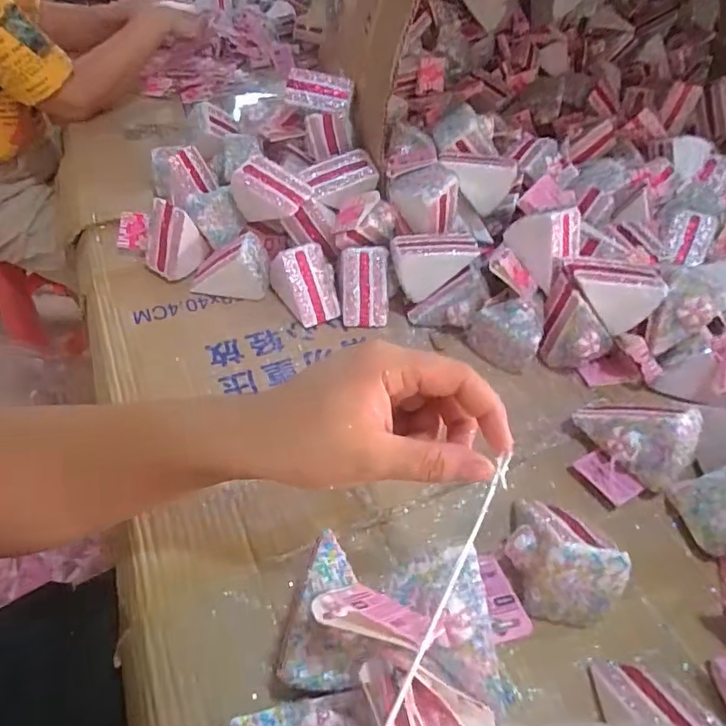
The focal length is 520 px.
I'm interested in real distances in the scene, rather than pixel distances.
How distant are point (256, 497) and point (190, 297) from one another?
27.0 centimetres

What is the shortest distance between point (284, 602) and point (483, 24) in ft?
3.170

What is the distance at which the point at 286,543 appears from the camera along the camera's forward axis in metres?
0.412

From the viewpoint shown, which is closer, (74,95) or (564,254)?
(564,254)

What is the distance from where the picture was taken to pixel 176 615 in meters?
0.368

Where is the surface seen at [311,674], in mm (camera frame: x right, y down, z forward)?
(-32, 178, 311)

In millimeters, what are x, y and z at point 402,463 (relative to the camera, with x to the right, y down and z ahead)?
(18, 51, 275)

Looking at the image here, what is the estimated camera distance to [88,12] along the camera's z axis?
97.1 centimetres

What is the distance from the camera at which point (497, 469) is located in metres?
0.290

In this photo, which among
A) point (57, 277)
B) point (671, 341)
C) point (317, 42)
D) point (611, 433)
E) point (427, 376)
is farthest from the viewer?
point (317, 42)

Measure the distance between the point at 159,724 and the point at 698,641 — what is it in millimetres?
373

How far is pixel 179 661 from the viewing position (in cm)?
35.1

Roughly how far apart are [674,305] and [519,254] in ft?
0.487

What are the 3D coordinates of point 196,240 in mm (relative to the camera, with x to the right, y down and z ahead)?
(-191, -139, 569)

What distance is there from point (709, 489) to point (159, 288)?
0.563m

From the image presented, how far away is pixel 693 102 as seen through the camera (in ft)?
3.112

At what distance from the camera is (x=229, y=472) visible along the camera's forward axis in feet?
0.949

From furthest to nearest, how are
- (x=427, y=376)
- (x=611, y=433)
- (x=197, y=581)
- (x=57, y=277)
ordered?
1. (x=57, y=277)
2. (x=611, y=433)
3. (x=197, y=581)
4. (x=427, y=376)

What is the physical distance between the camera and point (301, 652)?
315 millimetres

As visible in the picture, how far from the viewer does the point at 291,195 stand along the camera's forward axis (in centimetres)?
57.5

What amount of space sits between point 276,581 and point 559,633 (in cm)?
23.1

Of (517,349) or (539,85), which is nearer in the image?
(517,349)

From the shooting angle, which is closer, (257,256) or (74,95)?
(257,256)
